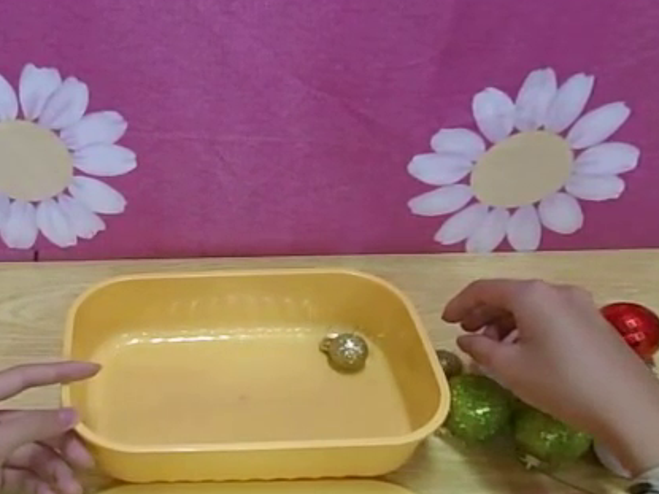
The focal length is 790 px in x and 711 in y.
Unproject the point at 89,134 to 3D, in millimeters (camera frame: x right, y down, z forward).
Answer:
(-181, -96, 586)

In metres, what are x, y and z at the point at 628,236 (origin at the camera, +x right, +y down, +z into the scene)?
(0.246, -0.011, 0.765)

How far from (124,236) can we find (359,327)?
210 mm

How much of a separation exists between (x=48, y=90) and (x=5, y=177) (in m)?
0.095

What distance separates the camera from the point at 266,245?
2.303 ft

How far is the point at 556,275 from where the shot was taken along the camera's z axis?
0.736 metres

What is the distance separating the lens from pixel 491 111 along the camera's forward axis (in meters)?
0.643

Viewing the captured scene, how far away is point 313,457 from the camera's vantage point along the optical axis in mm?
531

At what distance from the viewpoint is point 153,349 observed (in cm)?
60.0

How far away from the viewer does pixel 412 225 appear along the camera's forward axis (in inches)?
27.86

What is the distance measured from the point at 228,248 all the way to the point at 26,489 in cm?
29.3

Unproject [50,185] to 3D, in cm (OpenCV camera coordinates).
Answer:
(-22.2, -5.5, 61.3)

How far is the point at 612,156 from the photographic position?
2.305ft

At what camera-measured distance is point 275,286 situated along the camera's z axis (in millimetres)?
618

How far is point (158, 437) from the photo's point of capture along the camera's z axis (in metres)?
0.523
